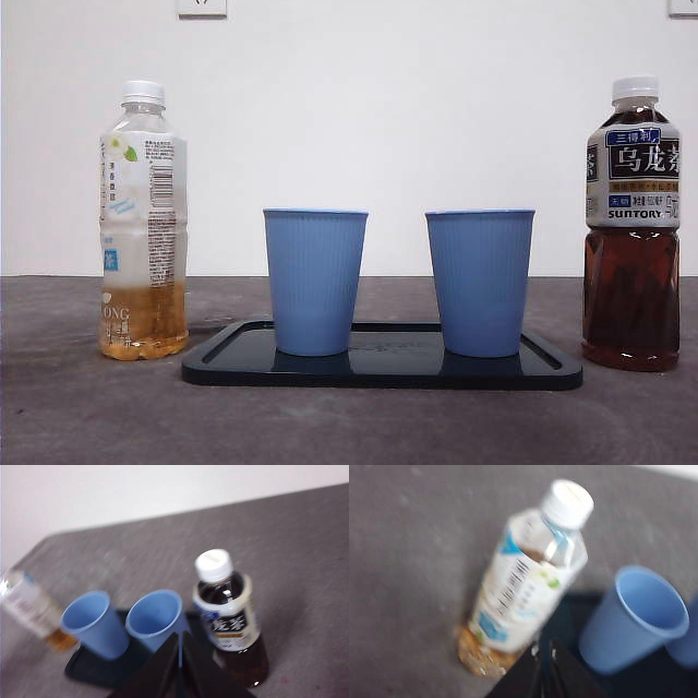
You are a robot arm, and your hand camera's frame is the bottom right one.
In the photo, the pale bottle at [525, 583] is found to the left of the gripper.
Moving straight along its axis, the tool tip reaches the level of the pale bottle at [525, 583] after 13.8 cm.
